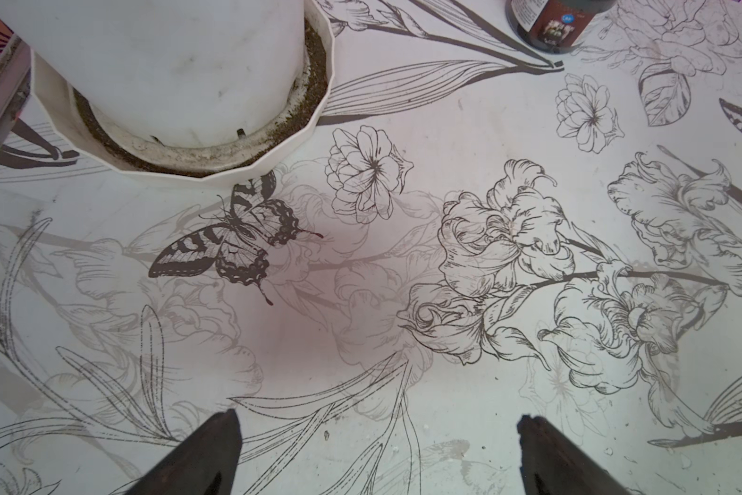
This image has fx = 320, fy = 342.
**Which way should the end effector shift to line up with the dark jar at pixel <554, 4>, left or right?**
I'd say right.

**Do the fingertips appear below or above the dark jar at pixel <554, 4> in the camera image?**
The fingertips appear below the dark jar at pixel <554, 4> in the camera image.

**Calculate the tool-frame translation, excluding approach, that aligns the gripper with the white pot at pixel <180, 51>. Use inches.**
Move 3.2in left and 3.9in up.

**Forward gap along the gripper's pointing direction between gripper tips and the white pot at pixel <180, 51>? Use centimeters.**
8.7cm forward.

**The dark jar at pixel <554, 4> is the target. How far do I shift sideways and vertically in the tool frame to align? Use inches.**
Shift 4.7in right and 5.3in up.

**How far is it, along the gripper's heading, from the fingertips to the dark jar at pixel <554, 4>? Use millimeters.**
Approx. 208mm.

